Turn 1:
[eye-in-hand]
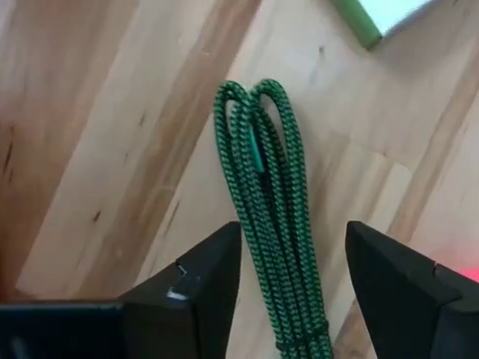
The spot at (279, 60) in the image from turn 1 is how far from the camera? That's 13.3 centimetres.
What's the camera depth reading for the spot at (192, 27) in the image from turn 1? Depth: 13.4 centimetres.
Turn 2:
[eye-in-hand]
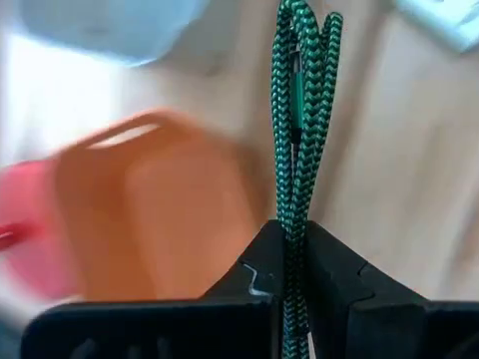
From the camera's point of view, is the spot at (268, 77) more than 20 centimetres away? Yes
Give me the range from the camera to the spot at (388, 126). 22.2 centimetres or so.
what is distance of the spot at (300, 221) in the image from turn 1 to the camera Its depth is about 12.6 centimetres.
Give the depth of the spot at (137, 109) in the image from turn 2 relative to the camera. Its depth is about 31.1 centimetres.
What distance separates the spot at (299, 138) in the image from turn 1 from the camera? Roughly 12.5 centimetres.
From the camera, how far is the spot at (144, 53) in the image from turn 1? Estimated at 13.6 centimetres.
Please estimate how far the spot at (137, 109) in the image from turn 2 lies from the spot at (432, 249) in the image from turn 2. Straight line: 27.6 centimetres.
